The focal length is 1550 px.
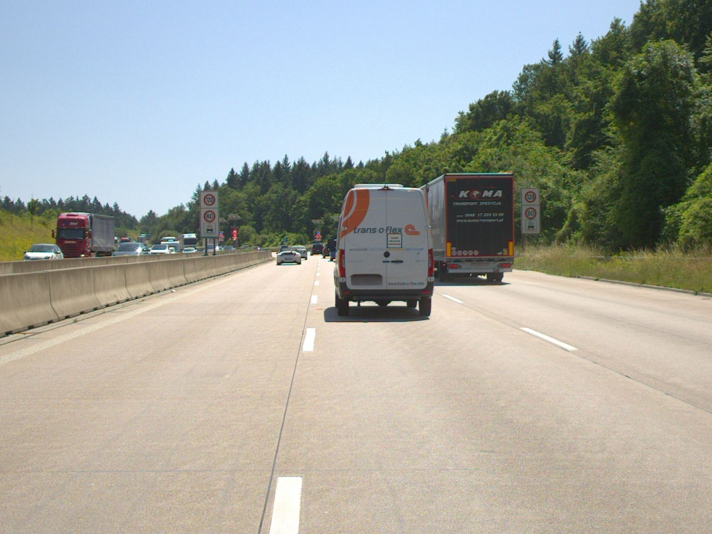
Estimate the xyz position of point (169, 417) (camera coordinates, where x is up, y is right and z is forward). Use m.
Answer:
(-1.29, -1.60, 13.38)

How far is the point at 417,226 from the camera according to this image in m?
29.6

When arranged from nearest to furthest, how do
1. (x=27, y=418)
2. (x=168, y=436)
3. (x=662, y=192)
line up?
(x=168, y=436), (x=27, y=418), (x=662, y=192)

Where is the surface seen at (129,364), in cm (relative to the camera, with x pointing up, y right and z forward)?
(-120, -280, 1926)

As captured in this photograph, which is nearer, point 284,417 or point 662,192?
point 284,417

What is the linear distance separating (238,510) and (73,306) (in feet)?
77.4

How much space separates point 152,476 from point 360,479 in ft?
4.44

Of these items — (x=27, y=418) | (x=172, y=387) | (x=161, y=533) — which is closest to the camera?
(x=161, y=533)

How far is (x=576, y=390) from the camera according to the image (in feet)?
51.3

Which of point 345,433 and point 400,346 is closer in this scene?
point 345,433

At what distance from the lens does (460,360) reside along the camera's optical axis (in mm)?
19726

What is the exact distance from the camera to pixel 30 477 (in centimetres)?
1019

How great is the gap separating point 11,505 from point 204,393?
6.55 m

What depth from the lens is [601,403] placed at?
14539 mm

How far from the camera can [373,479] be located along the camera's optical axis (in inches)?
391

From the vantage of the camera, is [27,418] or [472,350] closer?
[27,418]

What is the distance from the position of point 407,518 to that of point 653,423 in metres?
5.03

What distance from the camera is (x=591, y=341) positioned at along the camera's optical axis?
23.2m

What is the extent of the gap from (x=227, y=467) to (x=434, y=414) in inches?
136

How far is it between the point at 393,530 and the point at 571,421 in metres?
5.29

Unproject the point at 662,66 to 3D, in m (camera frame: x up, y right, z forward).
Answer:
(9.33, 14.36, 72.72)

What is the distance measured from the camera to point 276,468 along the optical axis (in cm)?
1041

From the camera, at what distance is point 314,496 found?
926 centimetres
